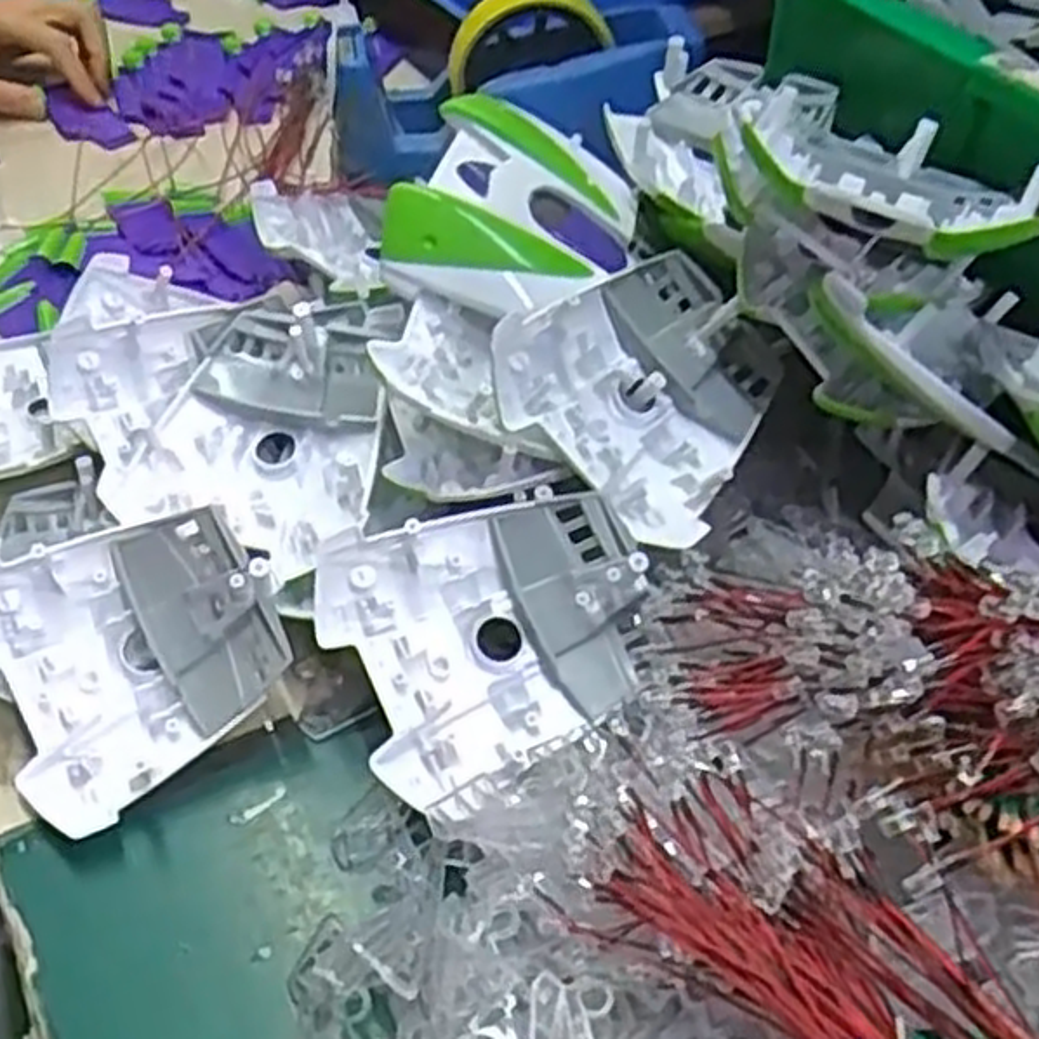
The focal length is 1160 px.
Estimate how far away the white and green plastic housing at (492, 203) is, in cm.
45.2
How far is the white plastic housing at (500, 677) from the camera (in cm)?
38.9
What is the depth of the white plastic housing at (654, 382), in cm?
43.9
